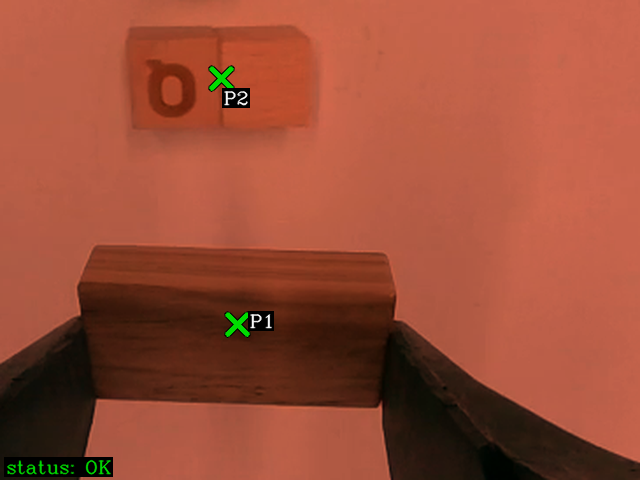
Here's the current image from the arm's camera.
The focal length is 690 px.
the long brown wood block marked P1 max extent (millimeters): 59
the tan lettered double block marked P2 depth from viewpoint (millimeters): 227
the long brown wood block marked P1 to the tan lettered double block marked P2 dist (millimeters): 119
